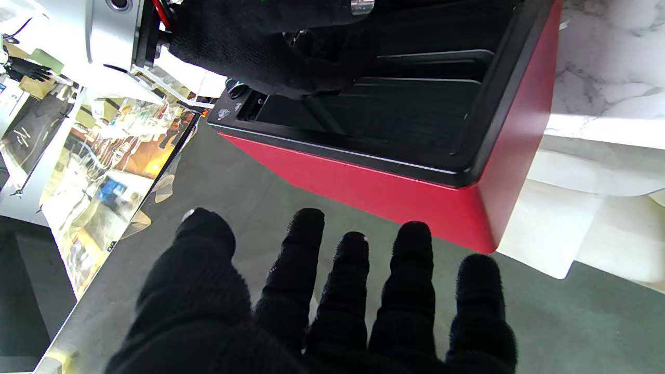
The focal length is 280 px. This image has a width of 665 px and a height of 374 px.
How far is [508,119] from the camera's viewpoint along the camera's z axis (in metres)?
0.180

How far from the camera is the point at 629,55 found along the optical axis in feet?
0.790

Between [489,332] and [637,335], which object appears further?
[637,335]

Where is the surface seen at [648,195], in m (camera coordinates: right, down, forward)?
(0.479, -0.005, 0.413)

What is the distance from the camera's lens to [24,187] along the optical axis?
285.9 centimetres

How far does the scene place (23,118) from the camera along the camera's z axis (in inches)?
133.78

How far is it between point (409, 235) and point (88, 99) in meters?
3.697

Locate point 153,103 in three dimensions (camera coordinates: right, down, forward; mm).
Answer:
(-1208, -666, 1963)

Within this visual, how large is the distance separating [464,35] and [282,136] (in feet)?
0.580

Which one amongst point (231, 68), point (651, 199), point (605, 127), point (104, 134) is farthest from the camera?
point (104, 134)

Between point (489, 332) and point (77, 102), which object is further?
point (77, 102)

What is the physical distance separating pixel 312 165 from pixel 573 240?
445 mm

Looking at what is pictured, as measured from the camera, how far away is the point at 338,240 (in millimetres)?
661

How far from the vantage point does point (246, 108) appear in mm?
337

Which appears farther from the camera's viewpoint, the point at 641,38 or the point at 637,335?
the point at 637,335

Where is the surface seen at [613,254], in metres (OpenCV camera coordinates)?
(0.426, 0.083, 0.413)

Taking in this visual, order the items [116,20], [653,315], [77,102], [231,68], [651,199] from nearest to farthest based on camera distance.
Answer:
[116,20] < [231,68] < [653,315] < [651,199] < [77,102]

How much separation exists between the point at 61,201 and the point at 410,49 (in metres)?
2.790

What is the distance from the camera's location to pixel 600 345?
0.401m

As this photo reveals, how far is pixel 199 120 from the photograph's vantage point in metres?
1.006

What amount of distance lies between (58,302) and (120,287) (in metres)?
3.602

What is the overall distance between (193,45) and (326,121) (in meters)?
0.239

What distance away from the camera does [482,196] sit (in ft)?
0.623
